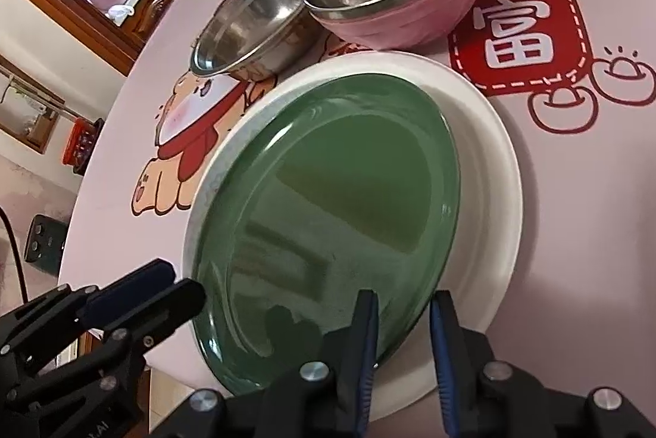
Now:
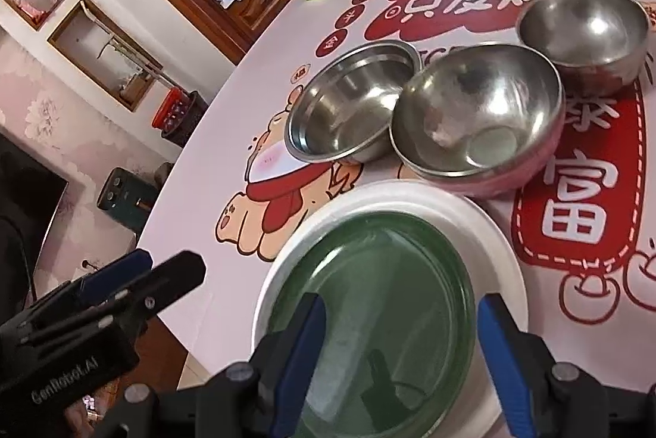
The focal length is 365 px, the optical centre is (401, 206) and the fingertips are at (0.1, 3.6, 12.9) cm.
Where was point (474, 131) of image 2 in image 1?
out of view
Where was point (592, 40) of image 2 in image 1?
out of view
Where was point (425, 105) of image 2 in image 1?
out of view
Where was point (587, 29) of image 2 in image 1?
out of view
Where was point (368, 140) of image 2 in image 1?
[282, 27]
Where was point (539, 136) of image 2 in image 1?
out of view
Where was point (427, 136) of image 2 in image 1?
[340, 2]
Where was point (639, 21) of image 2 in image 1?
out of view
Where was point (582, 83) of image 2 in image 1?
out of view
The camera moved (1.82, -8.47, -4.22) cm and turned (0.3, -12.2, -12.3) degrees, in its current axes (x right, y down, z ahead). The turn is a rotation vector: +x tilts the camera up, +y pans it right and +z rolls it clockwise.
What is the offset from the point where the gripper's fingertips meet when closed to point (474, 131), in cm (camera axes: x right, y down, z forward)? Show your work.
Same point in image 1: out of view, so can't triangulate
Depth by eye ~ 26.1 cm
Right of the camera ~ 5.4 cm
Down from the camera ~ -5.5 cm
Offset = (right, down, depth) - fingertips = (5.4, -5.5, 26.1) - (0.1, 3.6, 12.9) = (5.3, -9.1, 13.2) cm
Would closing now pinch that exact spot? no
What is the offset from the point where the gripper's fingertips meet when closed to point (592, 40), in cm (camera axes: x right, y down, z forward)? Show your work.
Same point in image 1: out of view, so can't triangulate
Depth by eye ~ 24.6 cm
Right of the camera ~ 15.6 cm
Down from the camera ~ -13.5 cm
Offset = (right, down, depth) - fingertips = (15.6, -13.5, 24.6) - (0.1, 3.6, 12.9) = (15.5, -17.1, 11.7) cm
Would closing now pinch that exact spot? no
